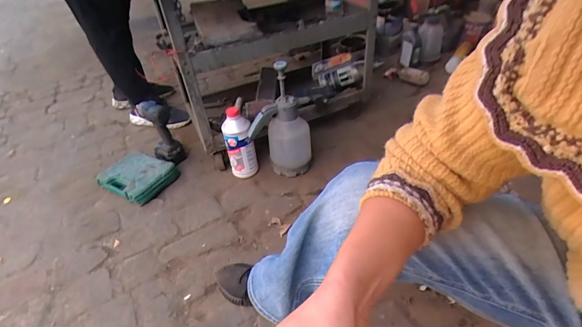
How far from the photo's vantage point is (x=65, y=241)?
96.2 cm

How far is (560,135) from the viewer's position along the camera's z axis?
224 mm

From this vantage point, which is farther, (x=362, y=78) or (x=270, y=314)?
(x=362, y=78)

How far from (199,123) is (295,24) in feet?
1.877

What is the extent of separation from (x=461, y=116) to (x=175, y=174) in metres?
0.973

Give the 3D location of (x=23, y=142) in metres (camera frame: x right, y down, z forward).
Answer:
(-1.052, -0.084, 1.305)

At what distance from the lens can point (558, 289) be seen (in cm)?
40.9

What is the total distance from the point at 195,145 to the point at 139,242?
0.456 m

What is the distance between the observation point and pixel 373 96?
5.033ft

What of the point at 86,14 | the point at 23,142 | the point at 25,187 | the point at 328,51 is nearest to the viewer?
the point at 86,14

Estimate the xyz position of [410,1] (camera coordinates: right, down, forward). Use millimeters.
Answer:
(835, -1131, 2309)

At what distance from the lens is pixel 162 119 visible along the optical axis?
1.076 metres

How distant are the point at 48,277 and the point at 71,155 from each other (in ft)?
1.666

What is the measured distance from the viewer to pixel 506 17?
23.5cm

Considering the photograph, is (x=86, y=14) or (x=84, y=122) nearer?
(x=86, y=14)

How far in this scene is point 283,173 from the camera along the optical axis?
1134 millimetres

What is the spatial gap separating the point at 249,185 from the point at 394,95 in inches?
36.04

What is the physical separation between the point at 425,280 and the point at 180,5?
92.7 cm

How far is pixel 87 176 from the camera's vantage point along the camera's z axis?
45.61 inches

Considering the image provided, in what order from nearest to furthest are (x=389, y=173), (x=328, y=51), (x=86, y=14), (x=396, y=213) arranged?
1. (x=396, y=213)
2. (x=389, y=173)
3. (x=86, y=14)
4. (x=328, y=51)

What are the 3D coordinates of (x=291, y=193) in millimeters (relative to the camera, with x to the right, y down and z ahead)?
(1, 97, 1075)

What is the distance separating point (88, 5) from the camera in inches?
36.29
